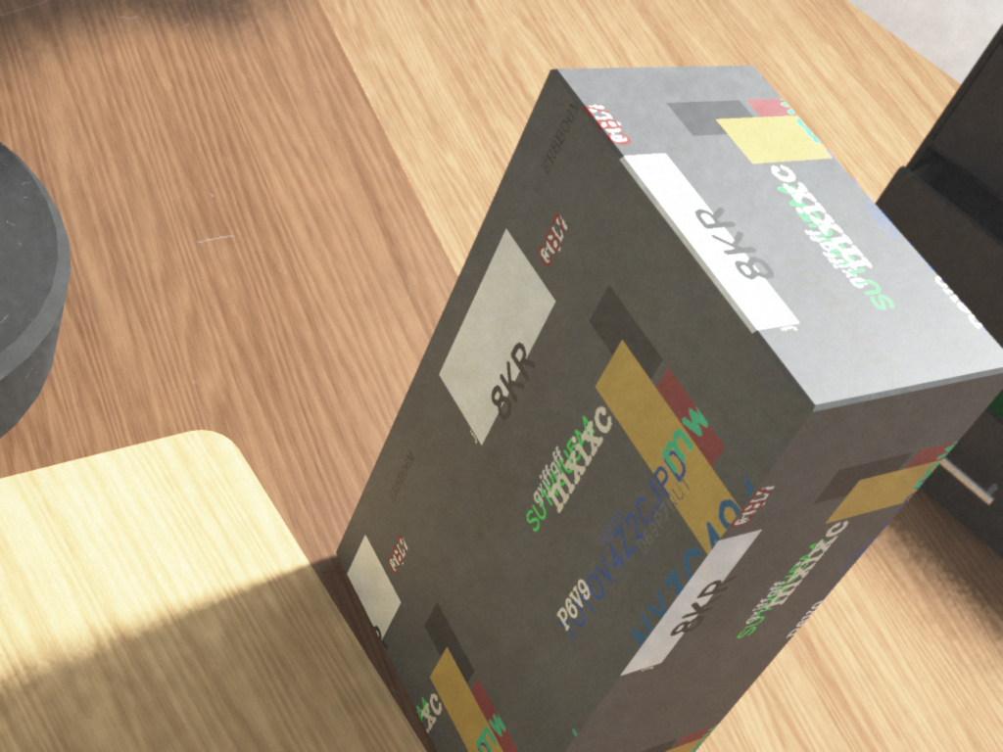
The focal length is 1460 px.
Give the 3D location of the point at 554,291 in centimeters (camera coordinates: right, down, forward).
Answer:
(1.1, -1.8, 30.9)

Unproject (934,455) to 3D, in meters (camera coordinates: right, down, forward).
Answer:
(0.088, 0.016, 0.297)

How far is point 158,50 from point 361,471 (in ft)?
0.669

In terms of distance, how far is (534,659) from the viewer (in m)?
0.334

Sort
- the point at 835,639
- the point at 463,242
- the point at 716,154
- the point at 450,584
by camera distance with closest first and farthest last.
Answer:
the point at 716,154, the point at 450,584, the point at 835,639, the point at 463,242

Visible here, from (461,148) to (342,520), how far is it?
1702mm

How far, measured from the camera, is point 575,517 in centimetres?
31.3

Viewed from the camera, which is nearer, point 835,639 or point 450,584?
point 450,584

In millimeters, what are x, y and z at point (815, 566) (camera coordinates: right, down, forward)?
(67, 41, 314)

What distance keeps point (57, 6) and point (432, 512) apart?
11.31 inches

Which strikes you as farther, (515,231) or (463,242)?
(463,242)

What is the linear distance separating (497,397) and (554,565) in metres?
0.040

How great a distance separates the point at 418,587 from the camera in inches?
14.70

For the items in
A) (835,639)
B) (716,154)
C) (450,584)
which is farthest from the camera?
(835,639)

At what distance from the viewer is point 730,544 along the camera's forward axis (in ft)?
0.920

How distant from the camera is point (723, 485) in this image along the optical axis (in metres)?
0.273

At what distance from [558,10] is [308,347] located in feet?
6.854

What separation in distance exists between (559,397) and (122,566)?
14.0 cm

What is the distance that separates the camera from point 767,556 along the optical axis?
295 millimetres

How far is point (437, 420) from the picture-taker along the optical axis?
0.355m

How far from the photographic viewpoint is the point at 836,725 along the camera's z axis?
158.2cm

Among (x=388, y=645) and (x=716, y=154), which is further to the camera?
(x=388, y=645)

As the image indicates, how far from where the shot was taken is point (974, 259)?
1.776 meters
